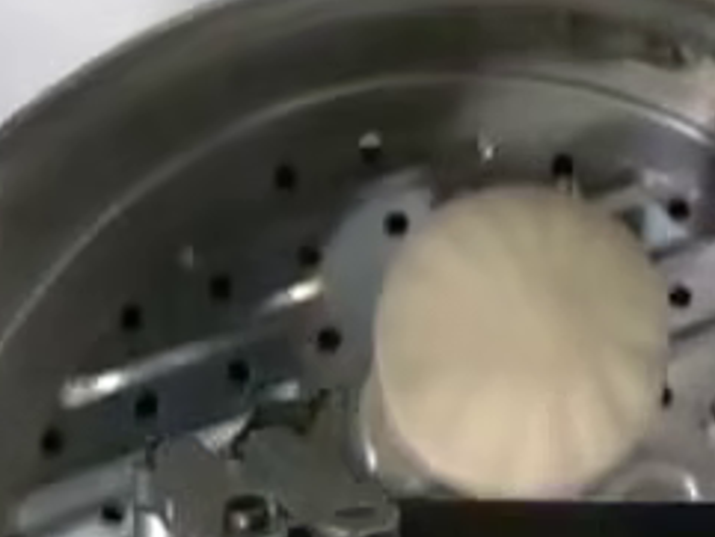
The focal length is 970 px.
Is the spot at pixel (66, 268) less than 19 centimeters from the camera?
No.

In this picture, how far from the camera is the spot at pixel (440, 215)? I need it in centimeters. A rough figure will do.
The depth is 24 centimeters.

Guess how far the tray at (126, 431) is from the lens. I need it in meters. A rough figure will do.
It's about 0.27 meters away.

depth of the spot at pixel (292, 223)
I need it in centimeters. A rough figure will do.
Somewhere near 27 centimeters.

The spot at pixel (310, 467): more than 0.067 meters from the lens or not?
Yes.

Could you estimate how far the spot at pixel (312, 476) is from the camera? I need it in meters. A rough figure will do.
Around 0.17 meters.

